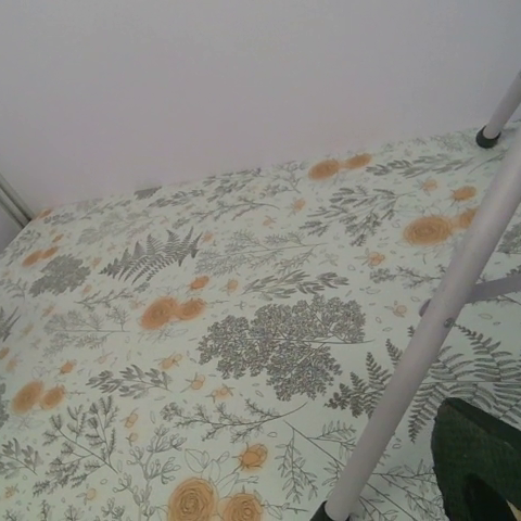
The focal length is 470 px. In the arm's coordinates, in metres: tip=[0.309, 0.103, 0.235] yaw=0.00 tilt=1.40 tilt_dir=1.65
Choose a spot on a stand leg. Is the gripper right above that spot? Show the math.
Stand leg: pixel (467, 254)
Going straight down, the gripper lands: below the picture
Gap right in the picture ≈ 0.088 m
Gap up in the picture ≈ 0.108 m
Picture right, in the arm's axes = (cos(yaw), sin(yaw)) = (cos(0.00), sin(0.00)) = (1.000, 0.000)
Picture up, in the arm's axes = (-sin(yaw), cos(yaw)) = (0.000, 1.000)
Move = gap right × picture right + gap up × picture up = 0.088 × (1.000, 0.000) + 0.108 × (0.000, 1.000) = (0.088, 0.108) m
Target = tip + move = (0.309, 0.103) + (0.088, 0.108) = (0.397, 0.211) m
Distance to move = √(0.088² + 0.108²) = 0.139 m
Lined up (within 0.02 m)? 0.139 ≥ 0.02, so no
